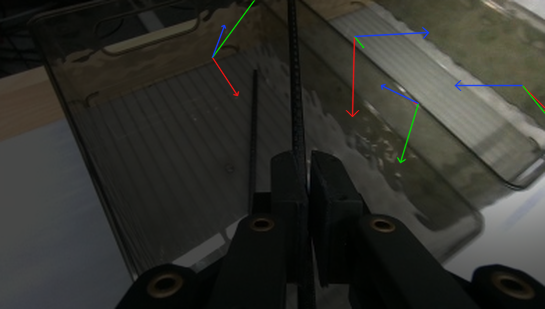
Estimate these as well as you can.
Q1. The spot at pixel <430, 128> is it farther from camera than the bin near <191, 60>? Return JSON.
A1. {"value": false}

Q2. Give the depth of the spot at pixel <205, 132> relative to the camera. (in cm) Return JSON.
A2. {"value_cm": 25.5}

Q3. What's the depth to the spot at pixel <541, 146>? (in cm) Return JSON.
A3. {"value_cm": 27.4}

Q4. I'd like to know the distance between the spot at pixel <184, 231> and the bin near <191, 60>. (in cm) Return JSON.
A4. {"value_cm": 16.4}

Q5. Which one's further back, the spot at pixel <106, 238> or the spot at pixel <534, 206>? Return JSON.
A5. {"value": "spot at pixel <534, 206>"}

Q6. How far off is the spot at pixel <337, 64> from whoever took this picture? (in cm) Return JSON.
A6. {"value_cm": 23.2}

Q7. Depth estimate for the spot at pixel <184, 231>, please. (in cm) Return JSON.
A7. {"value_cm": 21.2}

